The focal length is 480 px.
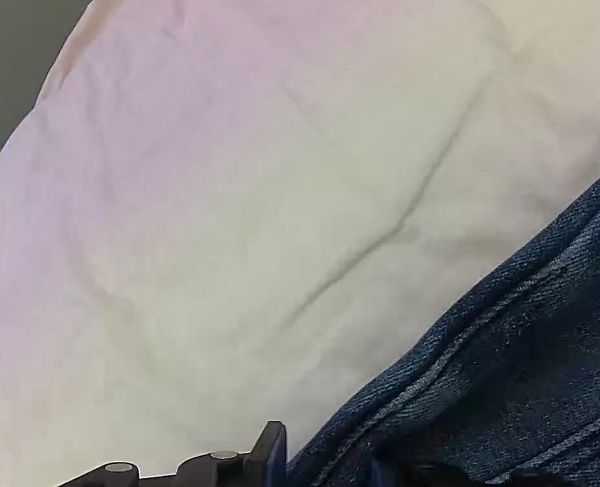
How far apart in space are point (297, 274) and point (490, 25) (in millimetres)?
188

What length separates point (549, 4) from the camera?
0.24 m

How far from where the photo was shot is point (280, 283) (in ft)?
0.78

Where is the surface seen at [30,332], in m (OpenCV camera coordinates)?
(-0.218, 0.063, 0.335)

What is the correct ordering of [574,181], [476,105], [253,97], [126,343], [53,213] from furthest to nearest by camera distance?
[53,213] > [253,97] > [126,343] > [476,105] > [574,181]

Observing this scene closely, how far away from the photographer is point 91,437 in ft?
0.84

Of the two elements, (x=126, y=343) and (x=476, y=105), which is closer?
(x=476, y=105)

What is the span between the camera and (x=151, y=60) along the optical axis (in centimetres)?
42.9

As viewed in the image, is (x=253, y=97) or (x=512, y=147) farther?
(x=253, y=97)

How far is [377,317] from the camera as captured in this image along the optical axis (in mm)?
205

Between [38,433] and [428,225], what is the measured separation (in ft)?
0.96

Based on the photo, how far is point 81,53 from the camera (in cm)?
56.7

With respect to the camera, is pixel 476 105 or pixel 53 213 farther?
pixel 53 213

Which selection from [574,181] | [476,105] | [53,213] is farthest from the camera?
[53,213]

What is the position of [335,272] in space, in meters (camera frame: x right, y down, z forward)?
(0.017, 0.014, 0.225)

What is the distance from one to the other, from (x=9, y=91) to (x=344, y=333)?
704 millimetres

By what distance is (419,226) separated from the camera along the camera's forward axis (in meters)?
0.21

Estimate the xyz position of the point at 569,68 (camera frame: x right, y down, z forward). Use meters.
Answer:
(0.138, -0.099, 0.211)

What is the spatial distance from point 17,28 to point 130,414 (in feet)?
2.19

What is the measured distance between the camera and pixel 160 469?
0.22 meters

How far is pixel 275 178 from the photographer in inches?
10.68

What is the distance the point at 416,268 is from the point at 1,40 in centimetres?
74.6

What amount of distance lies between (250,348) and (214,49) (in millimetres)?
269
